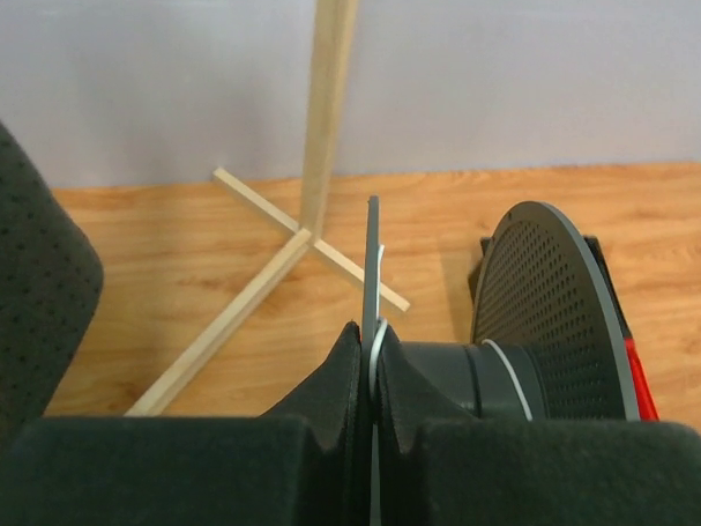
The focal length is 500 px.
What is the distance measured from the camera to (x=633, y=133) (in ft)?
2.174

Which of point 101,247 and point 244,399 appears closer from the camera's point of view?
point 244,399

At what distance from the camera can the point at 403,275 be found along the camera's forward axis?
586 millimetres

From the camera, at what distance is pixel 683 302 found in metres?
0.622

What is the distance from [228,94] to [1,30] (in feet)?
0.596

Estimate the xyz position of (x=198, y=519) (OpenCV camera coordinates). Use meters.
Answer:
(-0.009, 0.016, 0.031)

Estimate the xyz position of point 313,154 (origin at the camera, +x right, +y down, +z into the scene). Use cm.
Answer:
(-3.1, -9.3, 43.4)

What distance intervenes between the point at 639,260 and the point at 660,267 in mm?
30

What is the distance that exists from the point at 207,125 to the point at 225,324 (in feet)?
0.688

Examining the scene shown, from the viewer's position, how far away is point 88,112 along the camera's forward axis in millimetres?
491

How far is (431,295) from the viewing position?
1.898 feet

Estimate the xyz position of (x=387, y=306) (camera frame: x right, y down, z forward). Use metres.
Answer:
(0.041, 0.049, 0.552)

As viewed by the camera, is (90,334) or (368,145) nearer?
(90,334)

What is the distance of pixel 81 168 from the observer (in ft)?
1.819

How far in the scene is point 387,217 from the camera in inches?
24.42

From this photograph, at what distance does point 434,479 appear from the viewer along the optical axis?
3.3 cm

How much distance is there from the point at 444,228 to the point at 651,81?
11.87 inches

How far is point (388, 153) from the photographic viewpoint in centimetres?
62.0

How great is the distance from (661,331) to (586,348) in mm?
563

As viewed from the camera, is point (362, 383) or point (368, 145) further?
point (368, 145)

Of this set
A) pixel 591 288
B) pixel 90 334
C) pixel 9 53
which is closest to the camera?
pixel 591 288

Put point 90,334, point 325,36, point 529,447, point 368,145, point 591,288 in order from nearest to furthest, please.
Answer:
1. point 529,447
2. point 591,288
3. point 325,36
4. point 90,334
5. point 368,145
